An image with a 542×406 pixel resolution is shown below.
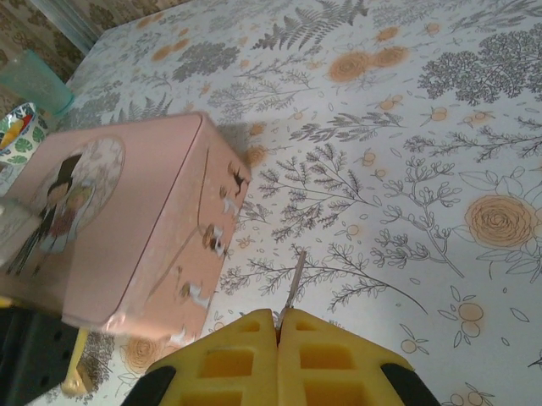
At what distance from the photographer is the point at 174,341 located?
0.803ft

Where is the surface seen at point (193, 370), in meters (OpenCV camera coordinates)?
(-0.015, 0.032, 0.063)

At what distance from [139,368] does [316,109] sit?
11.43 inches

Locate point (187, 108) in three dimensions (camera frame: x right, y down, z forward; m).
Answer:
(-0.116, -0.127, 0.445)

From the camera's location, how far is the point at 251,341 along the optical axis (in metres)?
0.074

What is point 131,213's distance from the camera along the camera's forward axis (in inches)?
9.50

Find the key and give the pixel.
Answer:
[295,277]

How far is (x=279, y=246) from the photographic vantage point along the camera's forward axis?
0.277 meters

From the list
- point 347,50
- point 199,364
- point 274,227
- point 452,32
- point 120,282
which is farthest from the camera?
point 347,50

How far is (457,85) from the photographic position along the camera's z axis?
0.285 m

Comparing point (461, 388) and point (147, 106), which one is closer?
point (461, 388)

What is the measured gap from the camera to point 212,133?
27.1cm

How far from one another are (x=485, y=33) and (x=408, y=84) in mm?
82

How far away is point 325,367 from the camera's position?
7.4cm

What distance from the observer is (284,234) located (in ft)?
0.923

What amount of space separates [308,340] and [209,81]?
443mm

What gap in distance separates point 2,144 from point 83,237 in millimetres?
440
